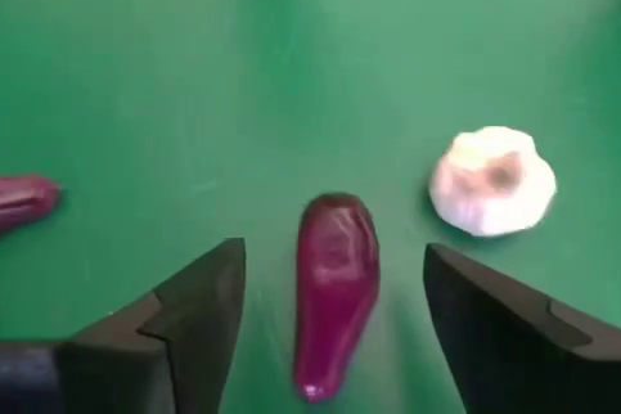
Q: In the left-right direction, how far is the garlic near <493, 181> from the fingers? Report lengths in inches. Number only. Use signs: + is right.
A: 1.8
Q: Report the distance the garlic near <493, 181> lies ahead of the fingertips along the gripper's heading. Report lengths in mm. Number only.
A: 15
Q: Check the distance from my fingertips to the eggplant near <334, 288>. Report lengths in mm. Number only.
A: 11
